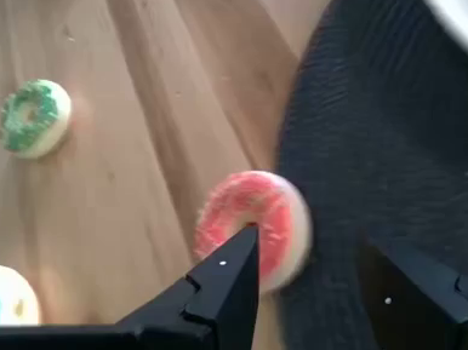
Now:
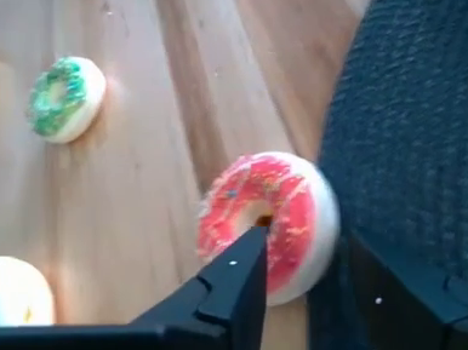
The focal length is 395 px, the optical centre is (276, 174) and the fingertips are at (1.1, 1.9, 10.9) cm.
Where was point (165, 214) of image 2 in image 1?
[143, 221]
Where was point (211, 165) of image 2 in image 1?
[180, 173]
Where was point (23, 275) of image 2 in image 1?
[8, 279]
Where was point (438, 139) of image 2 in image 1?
[363, 157]
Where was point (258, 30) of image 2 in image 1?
[212, 59]
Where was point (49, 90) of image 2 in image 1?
[19, 110]
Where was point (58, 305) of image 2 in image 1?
[45, 307]
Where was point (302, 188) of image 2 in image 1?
[282, 201]
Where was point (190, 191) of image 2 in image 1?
[163, 197]
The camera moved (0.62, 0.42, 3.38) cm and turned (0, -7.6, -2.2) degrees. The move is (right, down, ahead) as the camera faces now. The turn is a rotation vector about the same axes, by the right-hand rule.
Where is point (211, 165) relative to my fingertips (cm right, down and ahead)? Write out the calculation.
Match in image 1: (180, 173)
Lens distortion: small
Without the rotation = (180, 173) rotated by (0, 7.6, 2.2) degrees = (234, 170)
Parallax in x = 234 - 211 = 23 px
Pixels from centre = 234 - 276 = -42 px
Depth = (focal length × move right - pixels from centre × move ahead) / parallax = (395 × 0.62 - (-42) × 3.38) / 23 = (244.9 - (-141.96)) / 23 = 386.86 / 23 = 16.8 cm
Right of the camera = (x - centre x) × depth / focal length = (211 - 276) × 16.8 / 395 = -2.8 cm
Down from the camera = (y - centre y) × depth / focal length = (165 - 174) × 16.8 / 395 = -0.4 cm
From the fingertips = (right, down, depth) - fingertips = (-2.8, -0.4, 16.8) - (1.1, 1.9, 10.9) = (-3.9, -2.3, 5.9) cm
Would the fingertips close on that exact spot? no
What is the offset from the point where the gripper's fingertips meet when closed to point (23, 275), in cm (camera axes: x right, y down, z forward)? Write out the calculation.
Match in image 1: (8, 279)
Lens distortion: small
Without the rotation = (8, 279) rotated by (0, 7.6, 2.2) degrees = (75, 262)
Parallax in x = 75 - 23 = 52 px
Pixels from centre = 75 - 276 = -201 px
Depth = (focal length × move right - pixels from centre × move ahead) / parallax = (395 × 0.62 - (-201) × 3.38) / 52 = (244.9 - (-679.38)) / 52 = 924.28 / 52 = 17.8 cm
Right of the camera = (x - centre x) × depth / focal length = (23 - 276) × 17.8 / 395 = -11.4 cm
Down from the camera = (y - centre y) × depth / focal length = (275 - 174) × 17.8 / 395 = 4.6 cm
From the fingertips = (right, down, depth) - fingertips = (-11.4, 4.6, 17.8) - (1.1, 1.9, 10.9) = (-12.5, 2.7, 6.9) cm
Would the fingertips close on that exact spot? no
